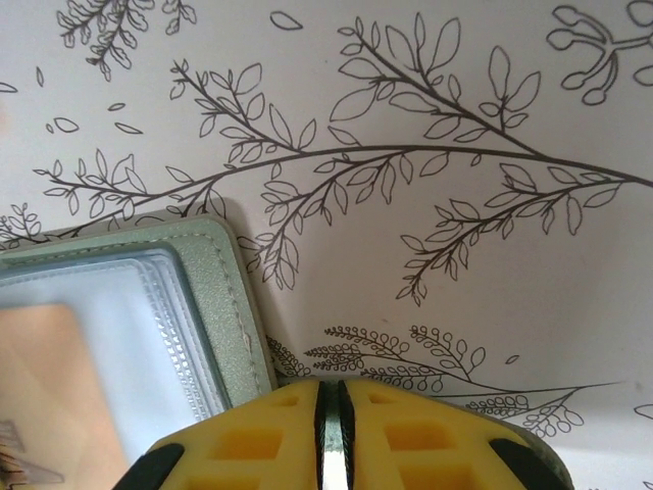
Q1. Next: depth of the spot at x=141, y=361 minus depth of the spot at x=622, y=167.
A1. It's 29 millimeters farther away.

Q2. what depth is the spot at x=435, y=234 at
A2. I'd say 76 millimeters.

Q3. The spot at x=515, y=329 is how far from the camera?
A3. I'd say 80 millimeters.

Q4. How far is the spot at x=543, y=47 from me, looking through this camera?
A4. The depth is 62 millimeters.

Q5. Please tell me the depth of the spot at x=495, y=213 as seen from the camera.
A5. The spot at x=495, y=213 sits about 72 millimeters away.

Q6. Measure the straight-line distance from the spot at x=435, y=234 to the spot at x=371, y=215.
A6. Estimated: 12 millimeters.

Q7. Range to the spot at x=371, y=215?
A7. That's 77 millimeters.

